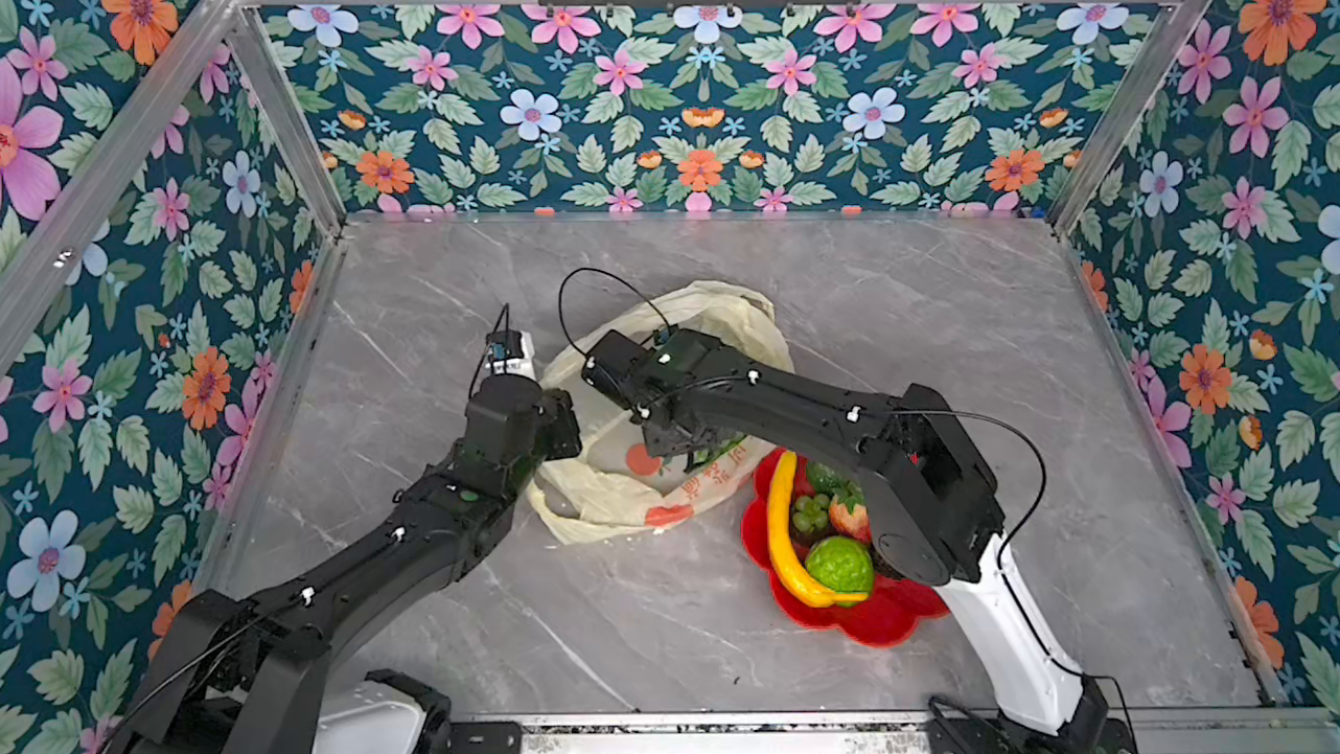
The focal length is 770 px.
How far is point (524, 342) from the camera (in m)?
0.80
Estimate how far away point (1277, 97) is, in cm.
84.5
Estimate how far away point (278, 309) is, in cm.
112.6
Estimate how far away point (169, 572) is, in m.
0.88
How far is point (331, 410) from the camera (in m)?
1.01
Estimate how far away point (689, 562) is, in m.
0.89
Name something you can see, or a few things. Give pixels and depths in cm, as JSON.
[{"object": "red flower-shaped plastic bowl", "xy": [895, 608], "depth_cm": 82.7}, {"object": "yellow fake banana", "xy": [798, 574], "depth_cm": 81.8}, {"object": "cream plastic fruit-print bag", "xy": [618, 486], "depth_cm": 87.7}]
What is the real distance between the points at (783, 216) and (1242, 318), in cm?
62.1
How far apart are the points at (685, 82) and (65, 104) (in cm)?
70.5
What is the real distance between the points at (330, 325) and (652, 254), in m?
0.48
